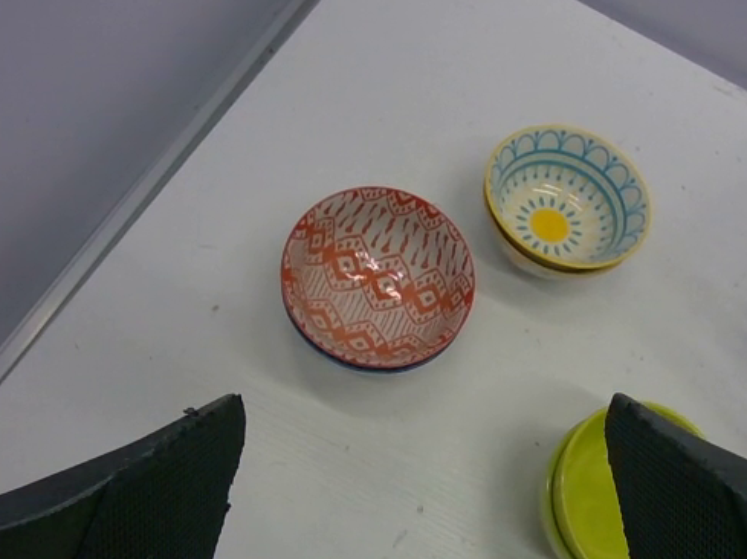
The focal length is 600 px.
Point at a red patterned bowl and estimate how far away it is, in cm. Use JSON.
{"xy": [378, 275], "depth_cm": 41.3}
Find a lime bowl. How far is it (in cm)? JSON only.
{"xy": [602, 497], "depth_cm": 38.2}
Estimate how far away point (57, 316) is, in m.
0.39
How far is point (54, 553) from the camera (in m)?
0.08
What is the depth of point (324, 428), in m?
0.39
